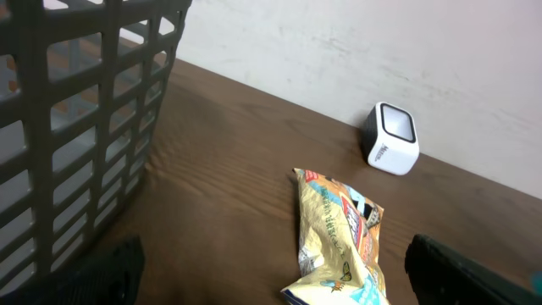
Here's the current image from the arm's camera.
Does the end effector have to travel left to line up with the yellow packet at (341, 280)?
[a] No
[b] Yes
a
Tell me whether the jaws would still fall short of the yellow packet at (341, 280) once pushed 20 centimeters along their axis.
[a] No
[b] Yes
a
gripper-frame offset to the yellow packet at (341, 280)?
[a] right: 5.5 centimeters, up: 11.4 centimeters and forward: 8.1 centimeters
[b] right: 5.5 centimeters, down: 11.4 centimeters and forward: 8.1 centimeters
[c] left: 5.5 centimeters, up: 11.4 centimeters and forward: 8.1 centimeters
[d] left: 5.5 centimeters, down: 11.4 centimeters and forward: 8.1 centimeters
b
